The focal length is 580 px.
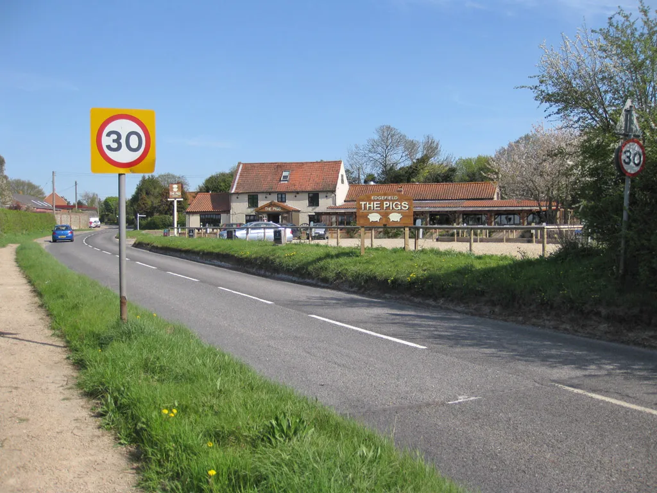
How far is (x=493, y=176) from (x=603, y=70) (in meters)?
42.5

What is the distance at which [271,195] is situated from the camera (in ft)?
229

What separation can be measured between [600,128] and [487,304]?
4.70 m

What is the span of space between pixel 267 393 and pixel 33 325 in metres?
5.98

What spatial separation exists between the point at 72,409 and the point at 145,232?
72.6 m

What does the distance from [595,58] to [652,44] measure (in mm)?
3057

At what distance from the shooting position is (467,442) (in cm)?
455

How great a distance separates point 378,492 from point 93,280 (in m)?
13.1

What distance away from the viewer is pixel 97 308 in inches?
368

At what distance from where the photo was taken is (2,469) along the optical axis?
3906mm

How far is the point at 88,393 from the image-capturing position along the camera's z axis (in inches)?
221

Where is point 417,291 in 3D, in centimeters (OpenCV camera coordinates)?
(210, 105, 1368)

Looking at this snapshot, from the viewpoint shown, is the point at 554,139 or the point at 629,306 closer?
the point at 629,306

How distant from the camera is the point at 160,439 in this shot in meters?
4.11

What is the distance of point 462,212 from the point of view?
53656mm

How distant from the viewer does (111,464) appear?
4.06 metres

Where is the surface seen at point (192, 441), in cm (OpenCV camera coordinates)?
(-92, 132, 392)

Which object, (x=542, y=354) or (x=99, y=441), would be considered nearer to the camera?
(x=99, y=441)

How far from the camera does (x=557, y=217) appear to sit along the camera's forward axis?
40.8 meters

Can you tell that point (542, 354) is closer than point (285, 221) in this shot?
Yes

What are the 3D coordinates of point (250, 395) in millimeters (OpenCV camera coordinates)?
(-664, 1270, 4926)

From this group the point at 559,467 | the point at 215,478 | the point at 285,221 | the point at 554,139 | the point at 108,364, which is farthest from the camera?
the point at 285,221

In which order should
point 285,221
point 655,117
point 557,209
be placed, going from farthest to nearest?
1. point 285,221
2. point 557,209
3. point 655,117
